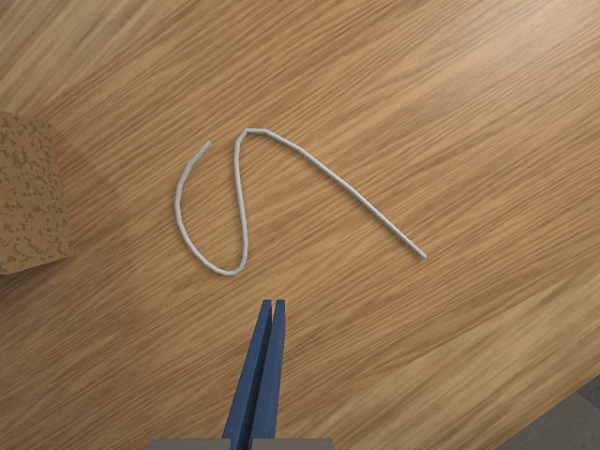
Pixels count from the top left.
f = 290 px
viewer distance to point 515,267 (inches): 8
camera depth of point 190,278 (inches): 9
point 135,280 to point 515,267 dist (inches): 11
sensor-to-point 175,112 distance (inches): 8
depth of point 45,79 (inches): 8
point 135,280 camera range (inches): 9
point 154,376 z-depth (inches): 9
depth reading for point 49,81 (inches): 8
